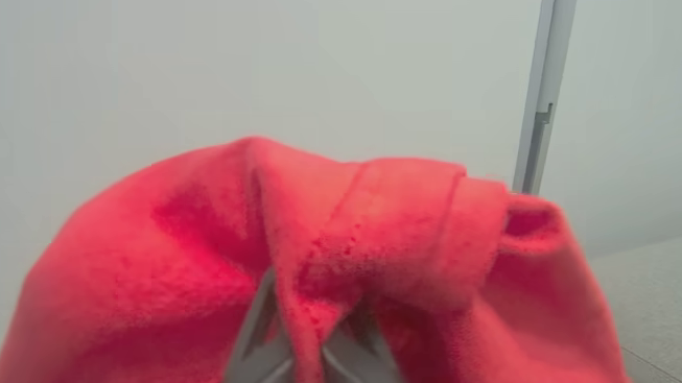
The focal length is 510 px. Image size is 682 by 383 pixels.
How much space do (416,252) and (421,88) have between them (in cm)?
72.6

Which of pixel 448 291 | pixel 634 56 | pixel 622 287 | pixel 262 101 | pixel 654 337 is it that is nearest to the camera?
pixel 448 291

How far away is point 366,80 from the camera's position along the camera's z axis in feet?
2.40

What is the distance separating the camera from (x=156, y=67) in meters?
0.60

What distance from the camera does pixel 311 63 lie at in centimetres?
68.8

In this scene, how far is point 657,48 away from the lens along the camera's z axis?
96.2 centimetres

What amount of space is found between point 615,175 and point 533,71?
0.33 m

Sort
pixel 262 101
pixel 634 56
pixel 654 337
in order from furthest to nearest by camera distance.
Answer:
pixel 634 56
pixel 262 101
pixel 654 337

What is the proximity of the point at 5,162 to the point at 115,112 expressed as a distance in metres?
0.13

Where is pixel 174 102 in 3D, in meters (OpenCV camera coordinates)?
(-0.201, -0.107, 0.621)

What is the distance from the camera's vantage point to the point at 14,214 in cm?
57.0

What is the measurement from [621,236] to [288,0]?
87.9 centimetres

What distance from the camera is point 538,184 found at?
95.9 centimetres

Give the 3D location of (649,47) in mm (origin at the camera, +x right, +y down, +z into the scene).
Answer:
(554, -258, 954)

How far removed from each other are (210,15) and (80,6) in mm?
140

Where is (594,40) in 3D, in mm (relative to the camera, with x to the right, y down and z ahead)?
(430, -255, 902)

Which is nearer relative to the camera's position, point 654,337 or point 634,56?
point 654,337

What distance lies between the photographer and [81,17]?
552mm

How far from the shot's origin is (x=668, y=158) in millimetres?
1085

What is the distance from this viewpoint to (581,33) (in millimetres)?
884

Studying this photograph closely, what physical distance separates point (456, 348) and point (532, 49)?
0.86m

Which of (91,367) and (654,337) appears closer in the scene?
(91,367)
